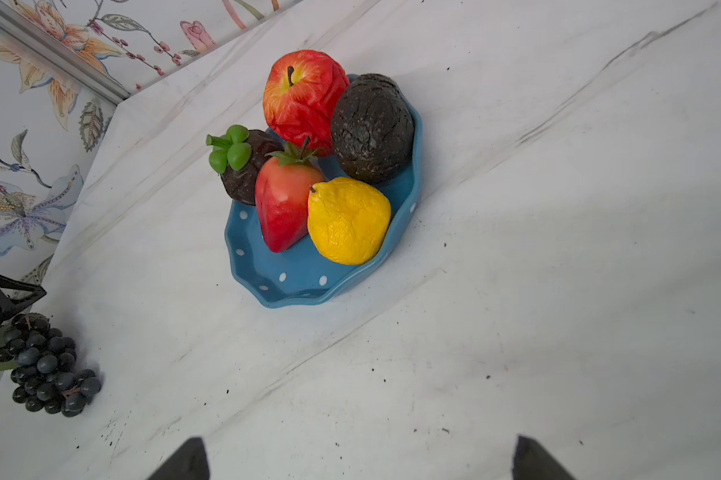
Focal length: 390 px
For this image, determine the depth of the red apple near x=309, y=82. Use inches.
11.3 in
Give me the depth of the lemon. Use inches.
9.6 in
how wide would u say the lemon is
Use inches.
2.0 in
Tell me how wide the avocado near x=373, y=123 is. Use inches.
2.2 in
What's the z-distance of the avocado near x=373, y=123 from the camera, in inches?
9.7 in
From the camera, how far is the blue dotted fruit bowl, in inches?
12.3 in
